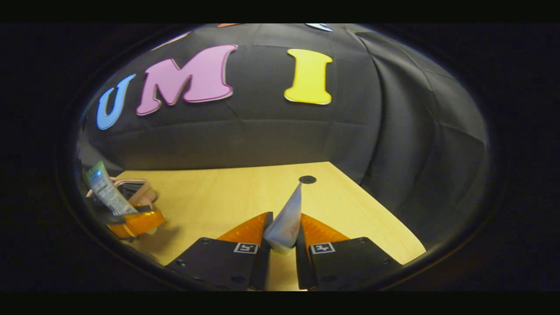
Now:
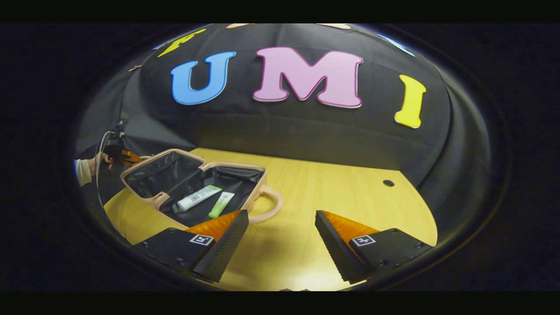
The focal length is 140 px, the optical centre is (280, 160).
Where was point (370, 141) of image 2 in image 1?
[266, 129]
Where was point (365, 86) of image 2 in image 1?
[242, 72]
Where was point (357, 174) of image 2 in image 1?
[262, 172]
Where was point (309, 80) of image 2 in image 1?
[176, 84]
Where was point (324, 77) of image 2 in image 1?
[190, 76]
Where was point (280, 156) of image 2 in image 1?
[180, 168]
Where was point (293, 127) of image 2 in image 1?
[177, 134]
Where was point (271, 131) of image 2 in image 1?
[162, 144]
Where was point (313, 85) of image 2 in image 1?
[179, 87]
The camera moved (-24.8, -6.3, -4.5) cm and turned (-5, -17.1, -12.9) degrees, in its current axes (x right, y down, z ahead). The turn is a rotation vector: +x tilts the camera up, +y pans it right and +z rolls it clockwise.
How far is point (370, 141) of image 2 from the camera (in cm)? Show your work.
Same point in image 1: (266, 129)
Lens distortion: too large to triangulate
Estimated depth ≈ 48.1 cm
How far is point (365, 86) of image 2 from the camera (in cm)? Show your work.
Same point in image 1: (242, 72)
Lens distortion: too large to triangulate
Estimated depth ≈ 35.7 cm
